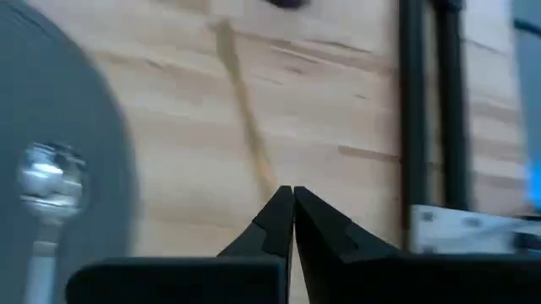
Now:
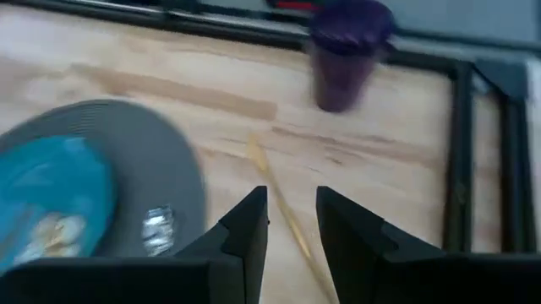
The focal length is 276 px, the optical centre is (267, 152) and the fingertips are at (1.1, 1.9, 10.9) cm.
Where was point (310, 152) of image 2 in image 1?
[265, 58]
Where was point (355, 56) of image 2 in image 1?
out of view
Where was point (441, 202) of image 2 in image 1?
[398, 111]
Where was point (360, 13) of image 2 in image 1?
out of view
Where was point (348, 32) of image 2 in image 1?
out of view
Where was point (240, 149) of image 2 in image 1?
[166, 52]
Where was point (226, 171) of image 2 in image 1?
[154, 86]
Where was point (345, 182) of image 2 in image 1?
[307, 95]
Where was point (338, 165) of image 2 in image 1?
[298, 74]
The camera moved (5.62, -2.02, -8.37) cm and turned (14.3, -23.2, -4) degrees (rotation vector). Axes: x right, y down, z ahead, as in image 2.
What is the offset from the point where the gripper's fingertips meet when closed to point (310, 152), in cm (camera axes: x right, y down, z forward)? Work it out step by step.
Same point in image 1: (265, 58)
Lens distortion: small
Without the rotation = (265, 58) rotated by (-14.3, 23.2, 4) degrees = (385, 130)
Parallax in x = 385 − 310 = 75 px
Pixels from centre = 385 − 267 = 118 px
Depth = (focal length × move right − pixels from centre × move ahead) ÷ parallax = (276 × 5.62 − 118 × (-8.37)) ÷ 75 = (1551.12 − (-987.66)) ÷ 75 = 2538.78 ÷ 75 = 33.9 cm
Right of the camera = (x − centre x) × depth ÷ focal length = (310 − 267) × 33.9 ÷ 276 = 5.3 cm
Down from the camera = (y − centre y) × depth ÷ focal length = (152 − 152) × 33.9 ÷ 276 = 0.0 cm
From the fingertips = (right, down, depth) − fingertips = (5.3, 0.0, 33.9) − (1.1, 1.9, 10.9) = (4.2, -1.9, 23.0) cm
Is that point where the fingertips would close? no
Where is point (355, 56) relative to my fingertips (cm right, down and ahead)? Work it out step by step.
Same point in image 1: out of view, so can't triangulate
Depth by eye ≈ 26.0 cm
Right of the camera = (x − centre x) × depth ÷ focal length = (355 − 267) × 26.0 ÷ 276 = 8.3 cm
Down from the camera = (y − centre y) × depth ÷ focal length = (56 − 152) × 26.0 ÷ 276 = -9.0 cm
From the fingertips = (right, down, depth) − fingertips = (8.3, -9.0, 26.0) − (1.1, 1.9, 10.9) = (7.2, -10.9, 15.1) cm
Is that point where the fingertips would close? no
